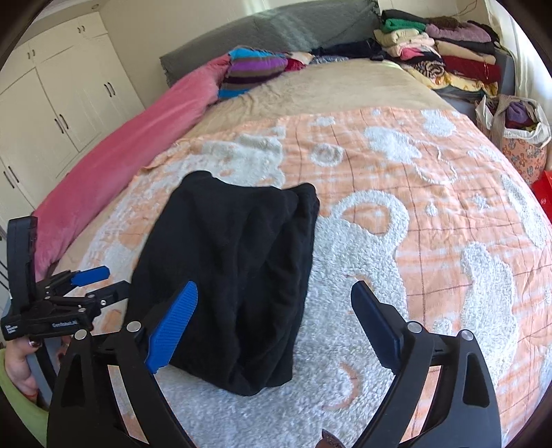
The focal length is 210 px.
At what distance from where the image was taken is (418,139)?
1.002ft

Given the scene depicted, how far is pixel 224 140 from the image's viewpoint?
518 millimetres

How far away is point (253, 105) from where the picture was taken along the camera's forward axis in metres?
0.704

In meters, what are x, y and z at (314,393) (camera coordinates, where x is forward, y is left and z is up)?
(0.126, -0.032, -0.133)

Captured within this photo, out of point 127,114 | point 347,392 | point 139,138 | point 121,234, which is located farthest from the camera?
point 127,114

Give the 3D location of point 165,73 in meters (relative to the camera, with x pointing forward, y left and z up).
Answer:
(1.595, 1.161, 1.640)

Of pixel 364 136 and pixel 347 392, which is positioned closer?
pixel 347 392

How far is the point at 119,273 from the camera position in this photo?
301mm

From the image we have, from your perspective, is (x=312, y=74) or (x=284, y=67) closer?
(x=312, y=74)

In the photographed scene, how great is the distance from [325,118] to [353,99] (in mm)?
169

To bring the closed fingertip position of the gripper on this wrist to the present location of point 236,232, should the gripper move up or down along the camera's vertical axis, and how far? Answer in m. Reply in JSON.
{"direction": "up", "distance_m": 0.031}

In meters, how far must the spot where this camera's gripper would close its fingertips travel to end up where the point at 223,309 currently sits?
0.054

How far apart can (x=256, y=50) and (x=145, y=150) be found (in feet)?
2.590

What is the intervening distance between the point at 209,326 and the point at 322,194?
21.6cm

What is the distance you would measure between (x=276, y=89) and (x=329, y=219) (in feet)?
2.717

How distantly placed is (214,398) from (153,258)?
0.156 metres

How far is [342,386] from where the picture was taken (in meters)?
0.124

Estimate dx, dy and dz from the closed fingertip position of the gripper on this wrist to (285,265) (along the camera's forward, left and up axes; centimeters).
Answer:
(5.8, -0.9, 0.2)

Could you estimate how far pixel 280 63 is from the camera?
102.0 centimetres

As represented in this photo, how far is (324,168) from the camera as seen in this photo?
32.0 cm

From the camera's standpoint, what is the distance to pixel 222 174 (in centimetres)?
40.0

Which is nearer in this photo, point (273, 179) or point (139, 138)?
point (273, 179)

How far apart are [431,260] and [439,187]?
4.81 inches

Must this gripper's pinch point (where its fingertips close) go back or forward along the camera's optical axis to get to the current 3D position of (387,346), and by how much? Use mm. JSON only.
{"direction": "back", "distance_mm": 66}

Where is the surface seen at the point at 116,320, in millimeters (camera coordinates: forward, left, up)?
(232, 240, -143)

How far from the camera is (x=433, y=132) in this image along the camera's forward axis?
31.0cm

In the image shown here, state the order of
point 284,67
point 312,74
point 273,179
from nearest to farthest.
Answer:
1. point 273,179
2. point 312,74
3. point 284,67
